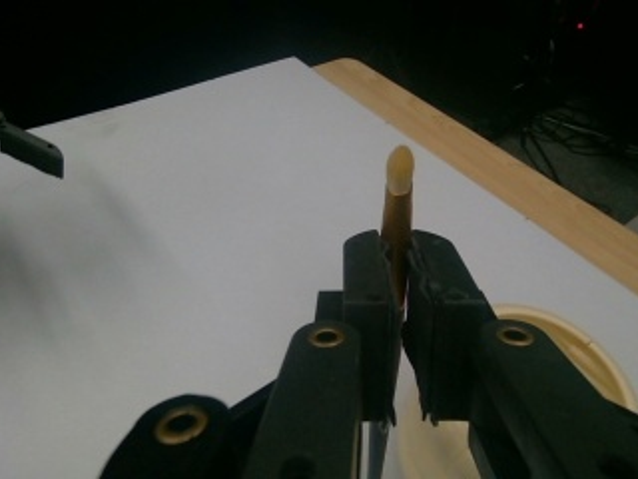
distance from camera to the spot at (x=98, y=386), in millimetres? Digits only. 292
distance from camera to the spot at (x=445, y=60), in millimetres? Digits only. 1517
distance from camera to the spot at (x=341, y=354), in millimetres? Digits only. 64
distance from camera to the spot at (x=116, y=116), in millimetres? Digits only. 500
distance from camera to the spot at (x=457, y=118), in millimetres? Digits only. 1637
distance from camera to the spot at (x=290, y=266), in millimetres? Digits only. 360
